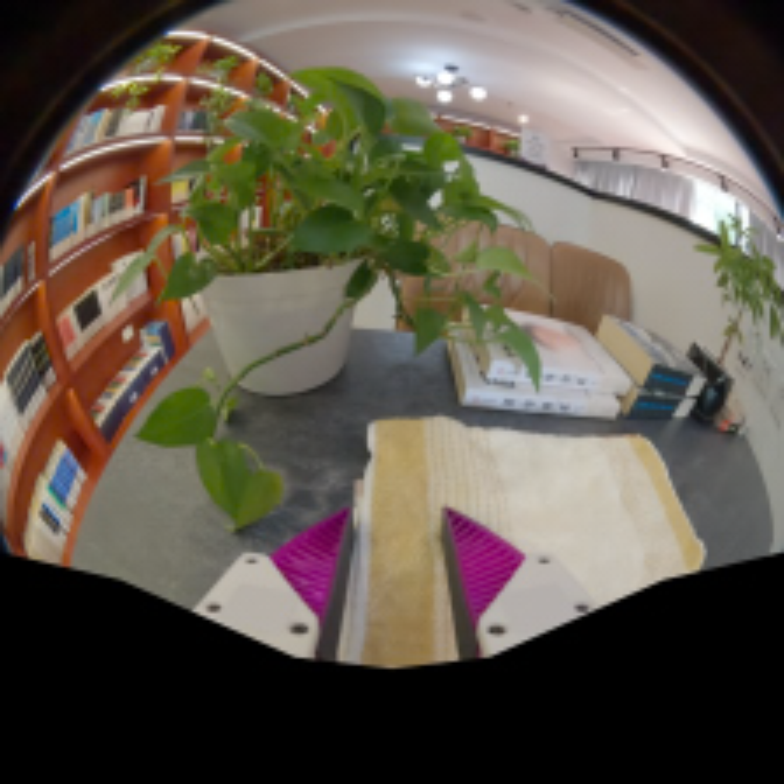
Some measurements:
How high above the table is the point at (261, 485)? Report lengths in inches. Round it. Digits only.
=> 1
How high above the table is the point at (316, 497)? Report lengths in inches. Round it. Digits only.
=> 0
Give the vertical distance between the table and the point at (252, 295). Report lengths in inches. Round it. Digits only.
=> 5
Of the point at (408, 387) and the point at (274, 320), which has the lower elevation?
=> point at (408, 387)
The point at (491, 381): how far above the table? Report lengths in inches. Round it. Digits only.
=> 1
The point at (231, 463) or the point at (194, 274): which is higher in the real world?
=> point at (194, 274)
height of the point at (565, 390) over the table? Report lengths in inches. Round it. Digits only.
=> 1
